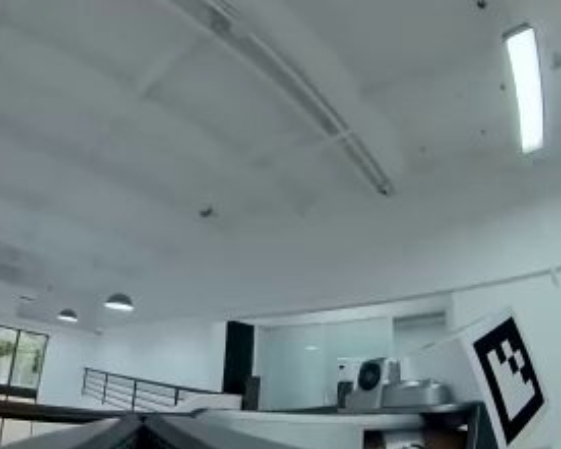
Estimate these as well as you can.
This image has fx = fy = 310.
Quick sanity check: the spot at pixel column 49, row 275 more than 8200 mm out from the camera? no
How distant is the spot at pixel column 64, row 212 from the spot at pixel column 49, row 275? 259.0 cm
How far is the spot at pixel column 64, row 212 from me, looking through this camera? 384.1 cm
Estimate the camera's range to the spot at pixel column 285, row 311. 412.5 cm
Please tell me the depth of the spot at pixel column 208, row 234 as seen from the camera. 506.5 cm
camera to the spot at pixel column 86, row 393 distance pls 530.0 cm
